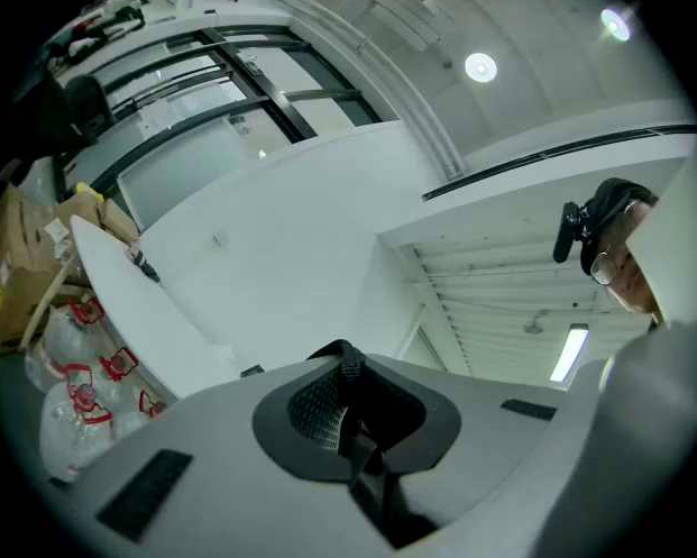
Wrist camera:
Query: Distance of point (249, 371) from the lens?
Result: Point (249, 371) sits about 0.88 meters away.
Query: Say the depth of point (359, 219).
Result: It's about 1.68 meters away.
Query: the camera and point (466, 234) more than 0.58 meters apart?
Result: yes
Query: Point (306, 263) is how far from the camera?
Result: Approximately 1.37 meters.
